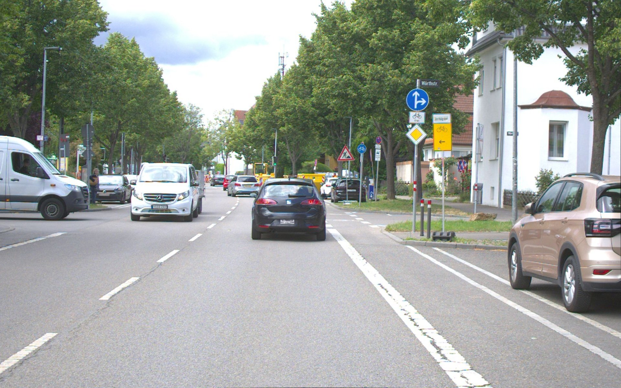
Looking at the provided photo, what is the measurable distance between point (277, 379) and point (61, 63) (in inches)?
1448

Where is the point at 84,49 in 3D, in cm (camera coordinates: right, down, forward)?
(-888, -552, 4387)

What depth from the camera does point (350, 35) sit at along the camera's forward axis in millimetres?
49756

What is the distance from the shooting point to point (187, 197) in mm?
35160

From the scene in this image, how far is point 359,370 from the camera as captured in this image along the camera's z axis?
8658 millimetres

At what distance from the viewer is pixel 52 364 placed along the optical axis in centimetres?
866

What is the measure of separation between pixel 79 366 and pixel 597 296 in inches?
239

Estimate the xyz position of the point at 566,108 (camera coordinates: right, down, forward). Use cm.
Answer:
(1123, -353, 4820)

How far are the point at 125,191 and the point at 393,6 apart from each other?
1571 centimetres

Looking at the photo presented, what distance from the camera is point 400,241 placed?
2591cm

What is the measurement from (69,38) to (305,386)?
118 ft

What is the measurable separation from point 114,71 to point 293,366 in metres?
36.0

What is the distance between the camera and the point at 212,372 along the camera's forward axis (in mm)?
8444

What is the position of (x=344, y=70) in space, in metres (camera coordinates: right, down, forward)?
(1.59, -5.18, 48.52)

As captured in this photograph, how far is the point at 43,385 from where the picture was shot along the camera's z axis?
7833 mm

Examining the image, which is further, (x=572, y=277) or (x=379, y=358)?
(x=572, y=277)

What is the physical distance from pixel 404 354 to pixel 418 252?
42.2 ft

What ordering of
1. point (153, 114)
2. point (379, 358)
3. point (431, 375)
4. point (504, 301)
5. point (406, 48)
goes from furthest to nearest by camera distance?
point (153, 114)
point (406, 48)
point (504, 301)
point (379, 358)
point (431, 375)

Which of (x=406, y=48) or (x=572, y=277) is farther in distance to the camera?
(x=406, y=48)

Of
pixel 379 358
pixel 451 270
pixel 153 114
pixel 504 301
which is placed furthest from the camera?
pixel 153 114

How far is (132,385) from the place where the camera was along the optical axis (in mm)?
7897

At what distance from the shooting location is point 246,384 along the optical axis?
7991 mm

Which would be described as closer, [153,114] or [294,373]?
[294,373]
